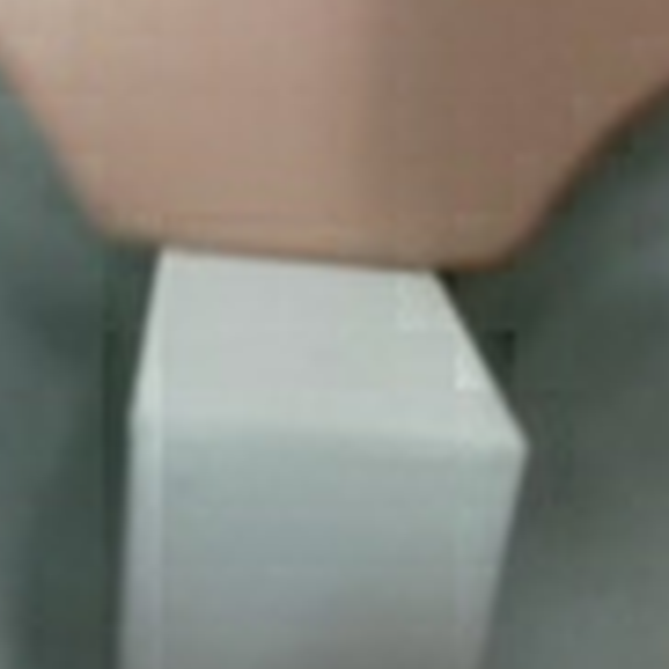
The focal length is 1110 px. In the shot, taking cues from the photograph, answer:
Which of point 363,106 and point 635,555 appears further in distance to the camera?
point 635,555

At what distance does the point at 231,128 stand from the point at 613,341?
0.147 feet

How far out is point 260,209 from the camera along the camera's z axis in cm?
7.6

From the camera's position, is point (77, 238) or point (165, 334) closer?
point (165, 334)

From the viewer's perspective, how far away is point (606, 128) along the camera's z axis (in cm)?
7.5

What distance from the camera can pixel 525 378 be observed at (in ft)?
0.337

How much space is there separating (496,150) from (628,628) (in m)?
0.060

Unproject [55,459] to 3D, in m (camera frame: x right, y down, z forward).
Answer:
(-0.025, 0.011, 0.101)

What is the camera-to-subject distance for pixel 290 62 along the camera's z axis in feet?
0.241

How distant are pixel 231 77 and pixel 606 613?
69 millimetres

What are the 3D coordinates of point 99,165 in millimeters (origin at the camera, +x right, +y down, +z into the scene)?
(-15, -11, 74)

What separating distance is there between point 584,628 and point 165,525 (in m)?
0.069

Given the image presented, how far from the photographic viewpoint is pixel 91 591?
10.7cm

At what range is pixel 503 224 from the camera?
77 millimetres

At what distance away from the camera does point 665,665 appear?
4.51 inches

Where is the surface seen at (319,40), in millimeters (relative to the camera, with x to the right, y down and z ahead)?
(-1, -19, 73)

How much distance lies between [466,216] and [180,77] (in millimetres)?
21

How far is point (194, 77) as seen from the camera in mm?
73

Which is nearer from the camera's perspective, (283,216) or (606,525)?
(283,216)

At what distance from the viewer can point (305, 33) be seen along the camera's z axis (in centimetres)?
7.3
